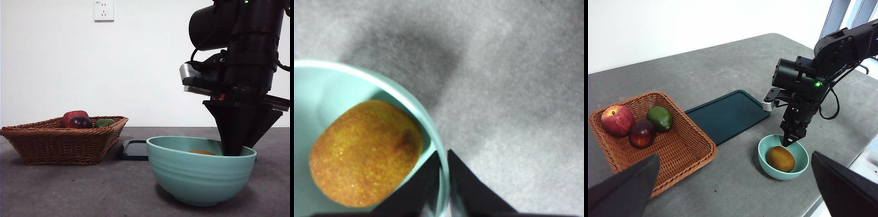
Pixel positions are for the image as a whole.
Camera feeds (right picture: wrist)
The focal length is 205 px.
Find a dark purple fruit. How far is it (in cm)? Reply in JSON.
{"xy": [641, 134], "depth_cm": 47.6}
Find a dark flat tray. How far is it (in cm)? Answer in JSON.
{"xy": [726, 115], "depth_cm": 64.2}
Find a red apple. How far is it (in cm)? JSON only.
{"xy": [617, 119], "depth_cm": 48.6}
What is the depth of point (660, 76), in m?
0.775
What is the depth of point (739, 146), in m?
0.556
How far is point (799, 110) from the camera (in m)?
0.455
